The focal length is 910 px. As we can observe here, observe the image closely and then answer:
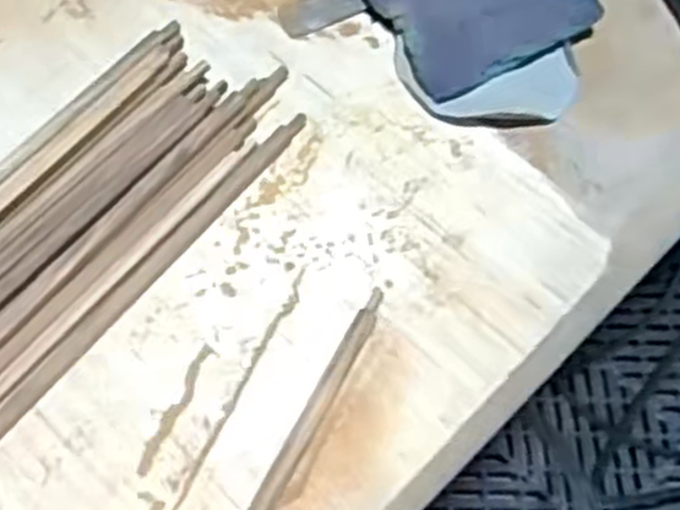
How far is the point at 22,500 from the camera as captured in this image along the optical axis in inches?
18.59

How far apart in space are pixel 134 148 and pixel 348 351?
171mm

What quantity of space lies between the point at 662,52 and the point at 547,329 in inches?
8.01

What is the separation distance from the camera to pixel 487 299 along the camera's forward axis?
0.542 metres

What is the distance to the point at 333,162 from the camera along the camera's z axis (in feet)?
1.846

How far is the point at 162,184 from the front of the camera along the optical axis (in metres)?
0.523

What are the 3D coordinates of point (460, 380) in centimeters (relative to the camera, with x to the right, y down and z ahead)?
(6.4, 6.9, 52.3)

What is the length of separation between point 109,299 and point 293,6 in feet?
0.767

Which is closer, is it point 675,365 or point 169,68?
point 169,68

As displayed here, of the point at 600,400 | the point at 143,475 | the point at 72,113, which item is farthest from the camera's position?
the point at 600,400

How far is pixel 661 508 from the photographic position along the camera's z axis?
1225 millimetres

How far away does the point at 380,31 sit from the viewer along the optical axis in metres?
0.596

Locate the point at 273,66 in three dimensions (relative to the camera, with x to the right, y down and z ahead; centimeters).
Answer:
(-4.3, -12.0, 57.6)

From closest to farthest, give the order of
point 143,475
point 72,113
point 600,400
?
point 143,475 → point 72,113 → point 600,400

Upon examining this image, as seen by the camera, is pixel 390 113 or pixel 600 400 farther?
pixel 600 400

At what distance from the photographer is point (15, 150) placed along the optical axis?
20.81 inches

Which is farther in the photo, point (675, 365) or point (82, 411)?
point (675, 365)

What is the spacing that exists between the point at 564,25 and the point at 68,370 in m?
0.370

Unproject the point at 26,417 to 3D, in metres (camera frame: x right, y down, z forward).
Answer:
(-0.174, 0.091, 0.486)

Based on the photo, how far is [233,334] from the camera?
0.518m

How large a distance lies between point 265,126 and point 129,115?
8.4 cm

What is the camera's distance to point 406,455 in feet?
1.672

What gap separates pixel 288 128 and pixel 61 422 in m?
0.221
